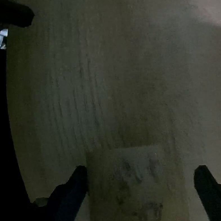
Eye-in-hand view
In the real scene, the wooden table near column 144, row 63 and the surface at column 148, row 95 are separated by 2.6 cm, point to point.
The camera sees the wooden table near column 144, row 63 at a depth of 13.3 cm.
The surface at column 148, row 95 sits 13.2 cm from the camera.
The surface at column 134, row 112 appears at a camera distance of 13.1 cm.
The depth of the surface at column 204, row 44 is 13.4 cm.
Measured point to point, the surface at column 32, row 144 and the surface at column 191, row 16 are 18.1 cm apart.
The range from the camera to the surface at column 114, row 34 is 13.5 cm.
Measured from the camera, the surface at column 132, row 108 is 13.1 cm away.
